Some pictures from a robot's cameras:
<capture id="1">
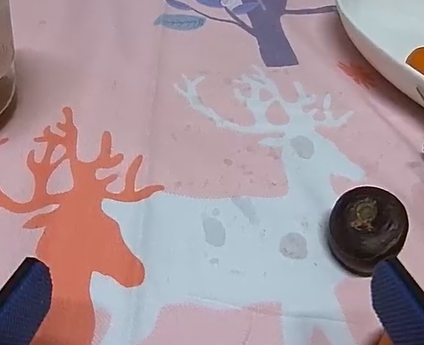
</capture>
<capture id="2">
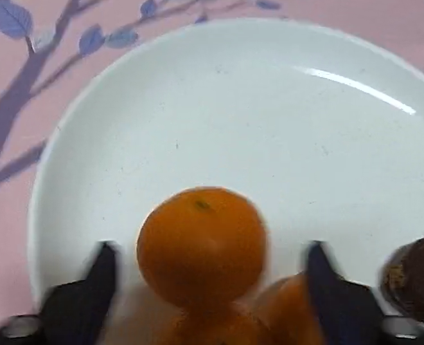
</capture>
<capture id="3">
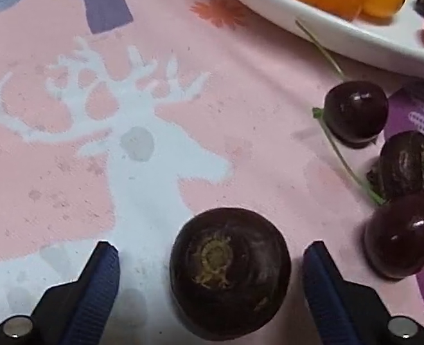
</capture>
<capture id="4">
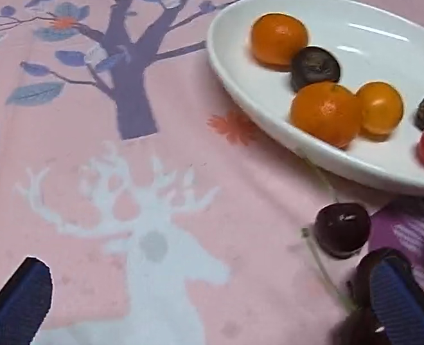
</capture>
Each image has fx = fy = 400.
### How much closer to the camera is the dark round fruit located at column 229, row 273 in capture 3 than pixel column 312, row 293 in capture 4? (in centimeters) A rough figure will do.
7 cm.

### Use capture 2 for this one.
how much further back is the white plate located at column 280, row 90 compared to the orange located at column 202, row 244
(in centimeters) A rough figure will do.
About 12 cm.

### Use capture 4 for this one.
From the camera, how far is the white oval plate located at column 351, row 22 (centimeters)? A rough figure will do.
About 36 cm.

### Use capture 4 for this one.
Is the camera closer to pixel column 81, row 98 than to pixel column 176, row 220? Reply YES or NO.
NO.

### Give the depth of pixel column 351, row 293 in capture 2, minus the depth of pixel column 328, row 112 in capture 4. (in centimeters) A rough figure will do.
-13 cm.

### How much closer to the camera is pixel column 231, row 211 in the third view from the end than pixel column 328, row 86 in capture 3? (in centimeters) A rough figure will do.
7 cm.

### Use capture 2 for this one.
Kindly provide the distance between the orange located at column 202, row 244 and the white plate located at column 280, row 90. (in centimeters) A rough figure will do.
About 15 cm.

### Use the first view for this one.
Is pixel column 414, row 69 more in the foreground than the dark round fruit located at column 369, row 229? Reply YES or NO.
NO.

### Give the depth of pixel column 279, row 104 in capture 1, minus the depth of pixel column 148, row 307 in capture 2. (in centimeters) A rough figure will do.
8 cm.

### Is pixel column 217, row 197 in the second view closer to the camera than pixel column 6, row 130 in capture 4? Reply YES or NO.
YES.

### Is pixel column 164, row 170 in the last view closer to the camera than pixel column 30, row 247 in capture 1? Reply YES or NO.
NO.

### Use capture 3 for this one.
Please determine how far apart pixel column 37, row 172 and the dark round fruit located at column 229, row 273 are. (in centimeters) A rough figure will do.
About 9 cm.

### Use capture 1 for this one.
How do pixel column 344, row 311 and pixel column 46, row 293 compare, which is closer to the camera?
Pixel column 46, row 293.

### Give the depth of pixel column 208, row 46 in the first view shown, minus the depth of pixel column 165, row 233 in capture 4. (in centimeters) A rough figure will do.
8 cm.

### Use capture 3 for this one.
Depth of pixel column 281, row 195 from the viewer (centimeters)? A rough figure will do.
About 15 cm.

